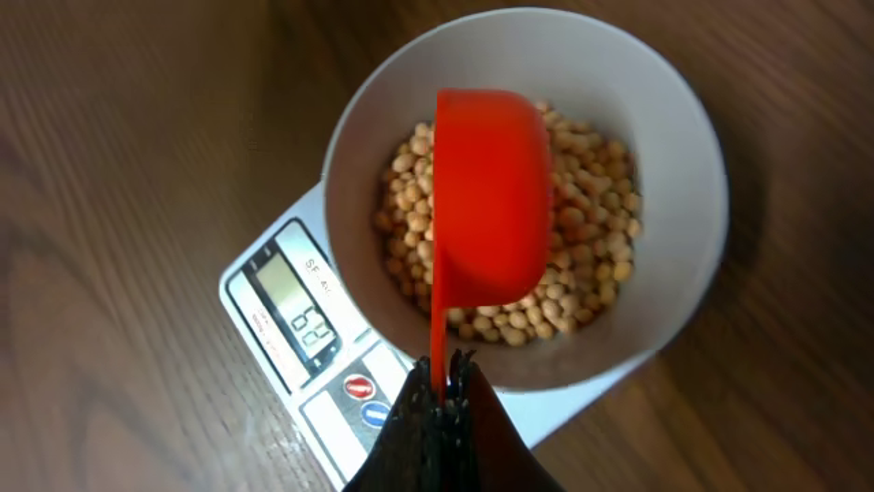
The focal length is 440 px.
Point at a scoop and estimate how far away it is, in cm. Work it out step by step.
Position in the image: (493, 197)
Opposite edges: (434, 245), (548, 246)
Apparent size = √((548 - 434)² + (246 - 245)²) = 114 px
Real size ≈ 2.9 cm
Depth = focal length · real size / apparent size = 440 · 2.9 / 114 = 11.2 cm
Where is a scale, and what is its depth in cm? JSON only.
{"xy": [335, 369], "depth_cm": 20.5}
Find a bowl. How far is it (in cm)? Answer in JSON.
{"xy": [553, 55], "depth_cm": 15.3}
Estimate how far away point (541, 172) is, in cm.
10.7
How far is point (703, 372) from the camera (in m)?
0.191
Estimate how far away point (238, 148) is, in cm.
25.7
